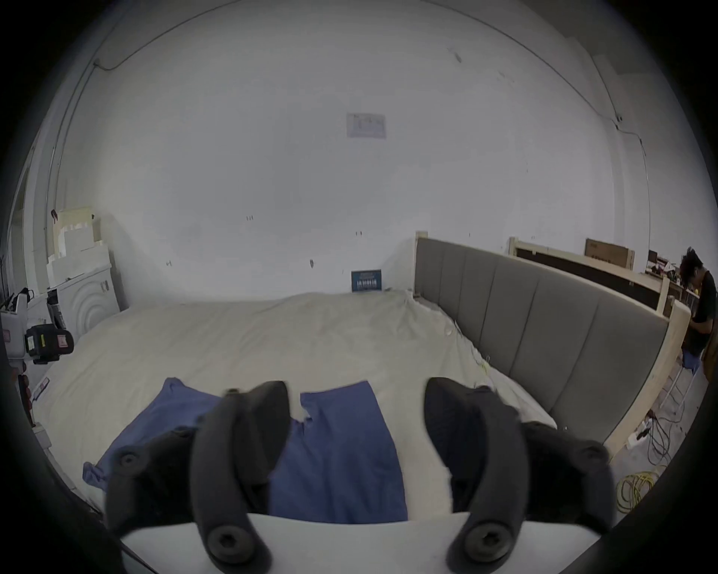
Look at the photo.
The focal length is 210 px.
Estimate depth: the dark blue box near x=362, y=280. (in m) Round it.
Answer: 1.24 m
